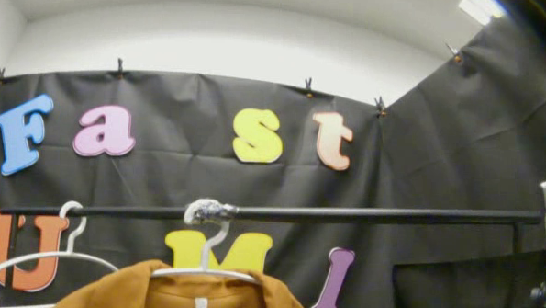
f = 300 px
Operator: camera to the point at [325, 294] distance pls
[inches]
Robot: 33.8 inches
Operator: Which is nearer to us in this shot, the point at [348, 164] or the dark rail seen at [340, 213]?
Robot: The dark rail seen at [340, 213]
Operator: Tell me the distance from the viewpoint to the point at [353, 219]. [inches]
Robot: 12.2 inches
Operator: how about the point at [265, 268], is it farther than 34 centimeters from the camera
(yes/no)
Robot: Yes
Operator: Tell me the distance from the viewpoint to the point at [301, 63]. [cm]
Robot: 177.9 centimeters
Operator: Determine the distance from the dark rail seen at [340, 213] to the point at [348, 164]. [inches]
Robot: 30.1 inches
